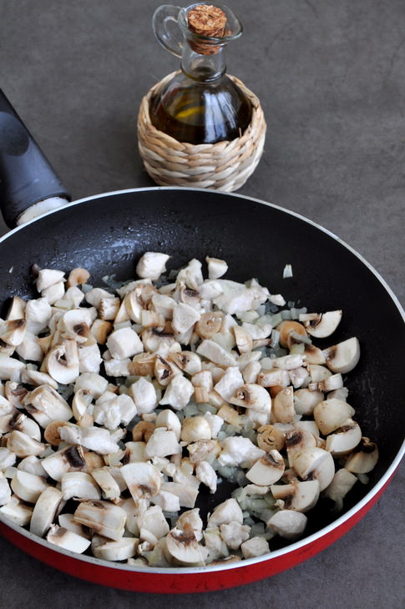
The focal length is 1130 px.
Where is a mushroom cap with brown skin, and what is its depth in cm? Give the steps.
Position in the image: (266, 469)
Endpoints: (251, 481), (281, 456)
Size in pixels = sqrt((281 - 251)**2 + (481 - 456)**2) = 39 px
Actual size ~ 2.4 cm
Depth = focal length * actual size / size in pixels = 1130 * 2.4 / 39 = 69.5 cm
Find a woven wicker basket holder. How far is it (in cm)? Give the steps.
Position in the image: (201, 156)
Endpoints: (139, 149), (261, 153)
Size in pixels = sqrt((261 - 139)**2 + (153 - 149)**2) = 122 px
Actual size ~ 9.2 cm
Depth = focal length * actual size / size in pixels = 1130 * 9.2 / 122 = 85.2 cm
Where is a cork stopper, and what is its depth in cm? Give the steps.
Position in the image: (206, 27)
Endpoints: (206, 4), (207, 54)
Size in pixels = sqrt((207 - 206)**2 + (54 - 4)**2) = 50 px
Actual size ~ 3.5 cm
Depth = focal length * actual size / size in pixels = 1130 * 3.5 / 50 = 79.1 cm
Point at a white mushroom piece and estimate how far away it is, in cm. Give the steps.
Position in the image: (45, 510)
Endpoints: (35, 534), (54, 488)
Size in pixels = sqrt((54 - 35)**2 + (534 - 488)**2) = 50 px
Actual size ~ 3.0 cm
Depth = focal length * actual size / size in pixels = 1130 * 3.0 / 50 = 67.8 cm
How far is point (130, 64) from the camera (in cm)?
102.3
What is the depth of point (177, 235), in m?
0.847
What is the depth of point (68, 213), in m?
0.817
